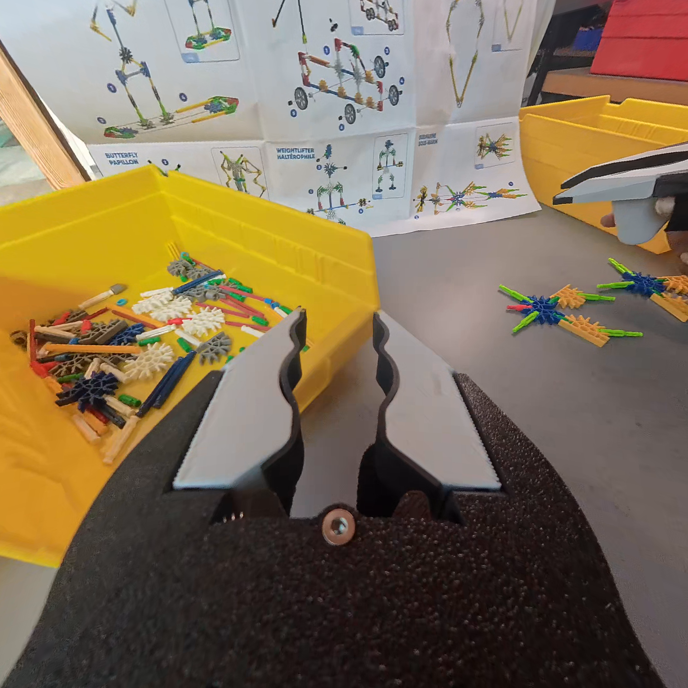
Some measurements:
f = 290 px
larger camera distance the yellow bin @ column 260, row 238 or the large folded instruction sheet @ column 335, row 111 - the large folded instruction sheet
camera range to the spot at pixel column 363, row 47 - 12.0 inches
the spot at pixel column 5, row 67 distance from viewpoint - 54.8 inches
